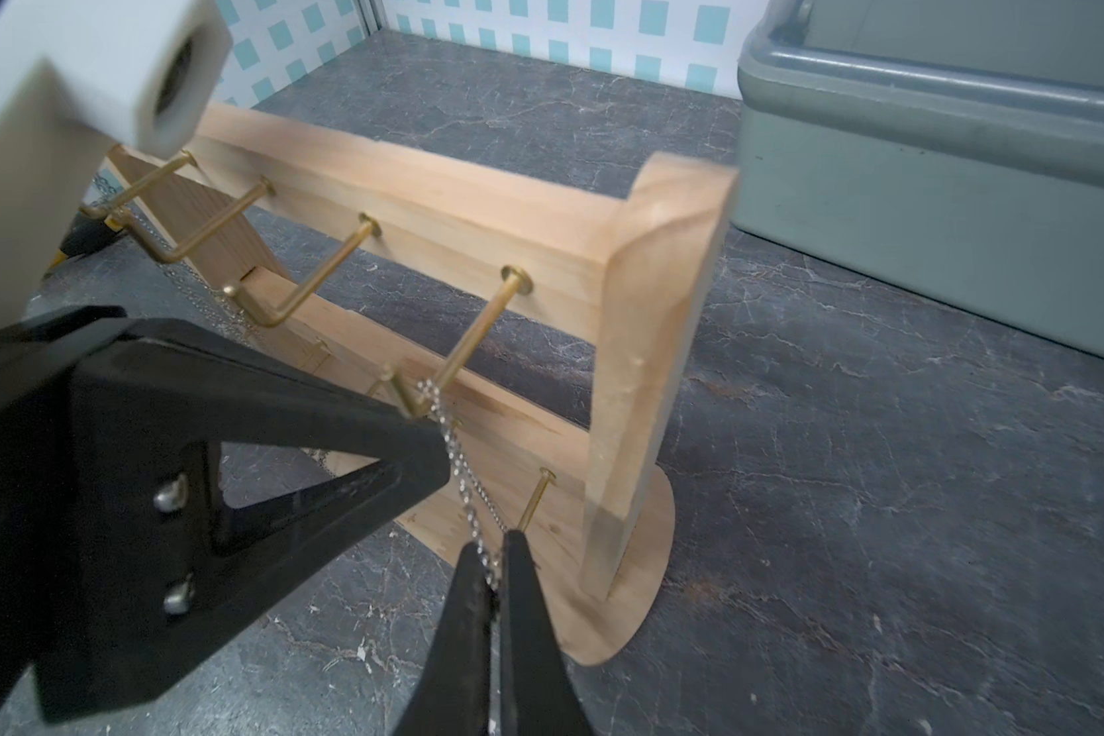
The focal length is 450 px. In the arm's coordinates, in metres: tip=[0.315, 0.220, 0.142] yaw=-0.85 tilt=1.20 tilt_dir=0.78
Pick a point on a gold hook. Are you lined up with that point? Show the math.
Gold hook: pixel (475, 334)
Spot straight below the gripper: (539, 669)
Offset right in the image: about 0.005 m (measured parallel to the ground, though from here the point appears left of the landing spot)
Offset up in the image: about 0.025 m
Image right, in the arm's axes = (cos(yaw), sin(yaw)) = (cos(-0.85), sin(-0.85)) = (0.660, -0.751)
Image up, in the arm's axes = (-sin(yaw), cos(yaw)) = (0.751, 0.660)
Move = offset right * image right + offset up * image up = 0.005 * (0.660, -0.751) + 0.025 * (0.751, 0.660) = (0.022, 0.013) m
Goal = tip + move = (0.315, 0.220) + (0.022, 0.013) = (0.337, 0.233) m
Distance to move = sqrt(0.022^2 + 0.013^2) = 0.026 m
Lined up (within 0.02 m)? 0.026 >= 0.02, so no
